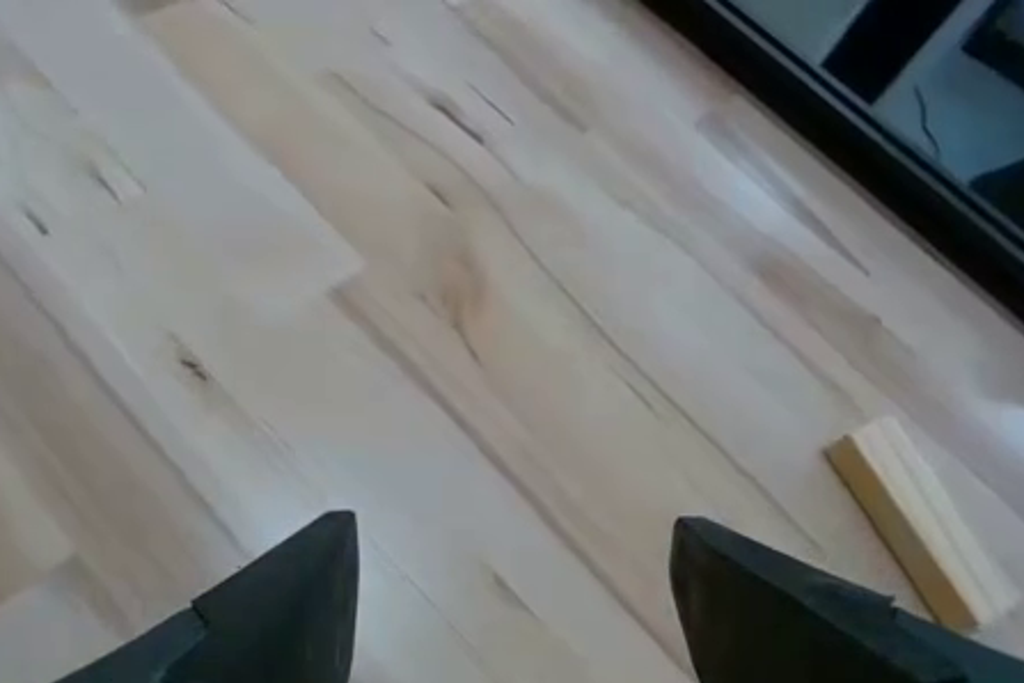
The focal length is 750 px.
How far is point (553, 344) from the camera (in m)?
0.27
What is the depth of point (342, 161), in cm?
29.1
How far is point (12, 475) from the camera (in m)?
0.21
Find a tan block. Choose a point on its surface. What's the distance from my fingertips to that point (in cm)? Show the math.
Where the fingertips would meet: pixel (529, 541), depth ≈ 10.9 cm
Tan block: pixel (912, 551), depth ≈ 25.7 cm
Forward = object depth - fingertip depth = 25.7 - 10.9 = 14.8 cm
Right of the fingertips ≈ 14.8 cm
Down from the fingertips ≈ 2.9 cm
Straight-line distance = √(forward² + right² + down²) = √(14.8² + 14.8² + 2.9²) = 21.1 cm
